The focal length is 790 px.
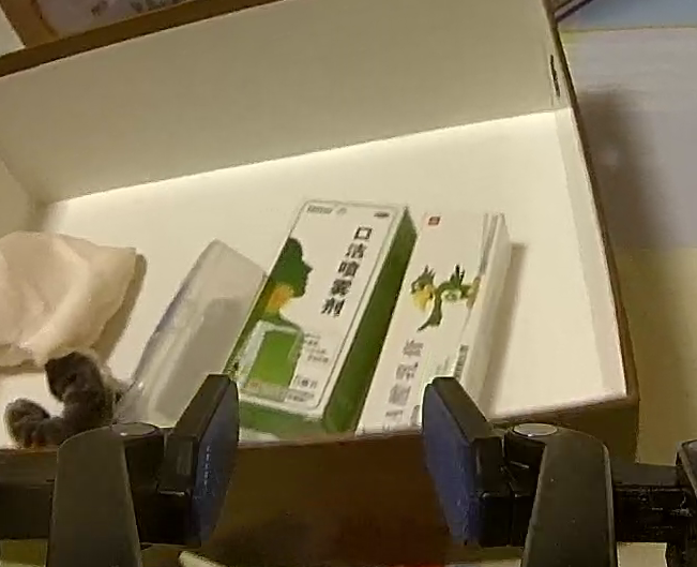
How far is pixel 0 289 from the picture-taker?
1.303ft

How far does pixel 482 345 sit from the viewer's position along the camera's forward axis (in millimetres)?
340

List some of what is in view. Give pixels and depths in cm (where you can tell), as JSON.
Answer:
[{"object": "white carton", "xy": [438, 330], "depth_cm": 33.9}, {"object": "blue clear-cased pack", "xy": [201, 321]}, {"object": "white cloth", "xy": [41, 302], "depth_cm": 40.4}, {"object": "green-white carton", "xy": [331, 309], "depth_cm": 35.6}]

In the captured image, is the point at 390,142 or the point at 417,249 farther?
the point at 390,142

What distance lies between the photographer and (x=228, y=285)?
36.0 cm

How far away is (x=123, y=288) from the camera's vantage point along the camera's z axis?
0.431 metres

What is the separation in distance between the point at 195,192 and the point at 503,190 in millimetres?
186

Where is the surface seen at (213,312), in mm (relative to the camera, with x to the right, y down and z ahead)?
(-60, 13, 352)

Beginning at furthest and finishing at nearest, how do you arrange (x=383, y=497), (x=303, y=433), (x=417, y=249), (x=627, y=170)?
(x=627, y=170) > (x=417, y=249) > (x=303, y=433) > (x=383, y=497)

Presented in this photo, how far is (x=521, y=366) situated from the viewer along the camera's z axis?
347 millimetres

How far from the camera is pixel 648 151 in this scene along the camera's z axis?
1.313 feet

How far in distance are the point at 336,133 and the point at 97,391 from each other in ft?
0.651

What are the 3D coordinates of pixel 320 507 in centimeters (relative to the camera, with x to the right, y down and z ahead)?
(-0.9, 7.3, 25.3)

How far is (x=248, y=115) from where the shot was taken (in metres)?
0.445

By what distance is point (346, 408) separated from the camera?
1.093 feet

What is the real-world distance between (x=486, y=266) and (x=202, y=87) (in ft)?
0.627

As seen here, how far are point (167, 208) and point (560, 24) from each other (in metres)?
0.275

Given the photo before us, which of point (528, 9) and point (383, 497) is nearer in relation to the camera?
point (383, 497)
